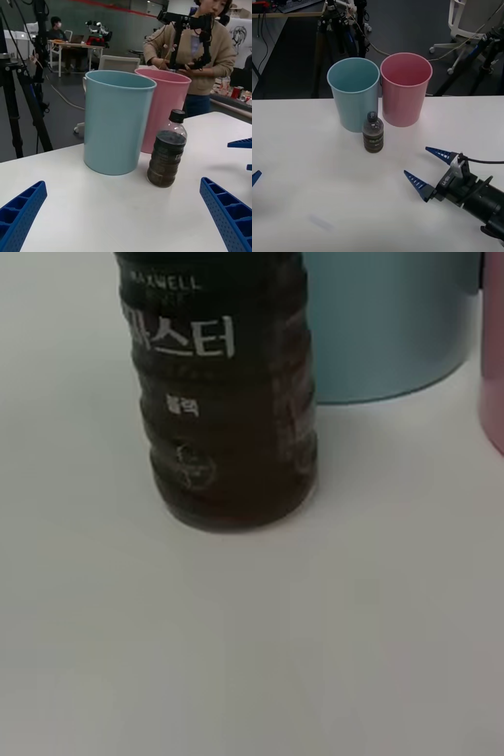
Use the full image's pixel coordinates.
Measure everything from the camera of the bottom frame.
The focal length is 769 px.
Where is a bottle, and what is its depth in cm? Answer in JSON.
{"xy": [209, 285], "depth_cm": 24.5}
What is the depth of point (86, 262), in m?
0.577
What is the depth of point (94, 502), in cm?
32.6
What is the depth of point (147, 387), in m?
0.282
